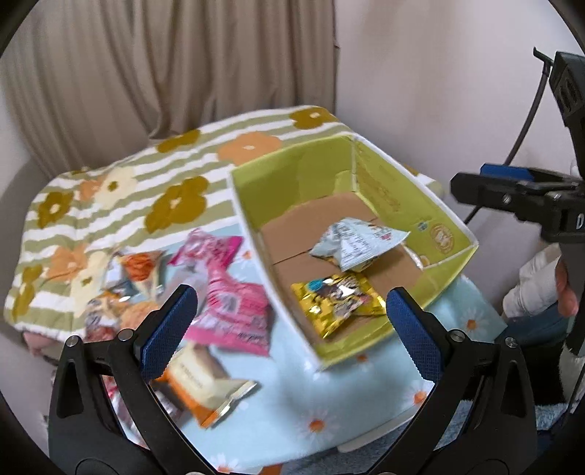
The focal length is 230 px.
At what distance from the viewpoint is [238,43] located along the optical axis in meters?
0.947

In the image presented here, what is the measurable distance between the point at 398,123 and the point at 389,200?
29.39 inches

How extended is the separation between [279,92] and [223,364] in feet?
4.893

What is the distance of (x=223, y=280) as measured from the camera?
0.280 m

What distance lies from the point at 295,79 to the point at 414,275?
1.404 meters

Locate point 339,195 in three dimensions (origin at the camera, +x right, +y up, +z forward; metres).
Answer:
(0.098, 0.058, 0.462)

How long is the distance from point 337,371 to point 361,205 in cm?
30.9

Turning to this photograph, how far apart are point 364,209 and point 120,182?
1.101 metres

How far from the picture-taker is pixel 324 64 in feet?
3.733

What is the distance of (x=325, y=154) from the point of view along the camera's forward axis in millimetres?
410

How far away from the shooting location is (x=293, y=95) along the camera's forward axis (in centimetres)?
134.0

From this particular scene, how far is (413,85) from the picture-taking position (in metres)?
0.706

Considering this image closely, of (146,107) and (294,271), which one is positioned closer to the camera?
(294,271)

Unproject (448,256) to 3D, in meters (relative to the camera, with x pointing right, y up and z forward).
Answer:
(0.231, -0.049, 0.275)

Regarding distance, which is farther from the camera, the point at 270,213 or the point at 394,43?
the point at 394,43

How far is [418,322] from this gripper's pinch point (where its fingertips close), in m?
0.076

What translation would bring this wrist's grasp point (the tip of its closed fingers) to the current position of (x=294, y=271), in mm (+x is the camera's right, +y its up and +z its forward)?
(3, -43, 227)

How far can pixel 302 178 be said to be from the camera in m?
0.424

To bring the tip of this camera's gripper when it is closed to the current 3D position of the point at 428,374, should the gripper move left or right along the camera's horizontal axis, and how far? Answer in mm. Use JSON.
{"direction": "right", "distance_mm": 53}

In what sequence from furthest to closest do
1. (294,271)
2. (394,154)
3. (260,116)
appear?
(260,116), (394,154), (294,271)

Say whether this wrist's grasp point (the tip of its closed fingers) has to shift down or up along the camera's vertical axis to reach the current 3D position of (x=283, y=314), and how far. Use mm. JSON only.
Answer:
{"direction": "down", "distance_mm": 51}

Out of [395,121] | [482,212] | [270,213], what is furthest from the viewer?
[395,121]

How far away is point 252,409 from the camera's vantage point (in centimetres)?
22.6

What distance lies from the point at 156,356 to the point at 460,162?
92.9cm

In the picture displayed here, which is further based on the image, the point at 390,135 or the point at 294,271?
the point at 390,135

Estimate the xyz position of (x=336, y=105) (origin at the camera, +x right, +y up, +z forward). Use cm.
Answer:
(29.1, 79.5, 134.7)

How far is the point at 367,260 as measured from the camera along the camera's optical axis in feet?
0.962
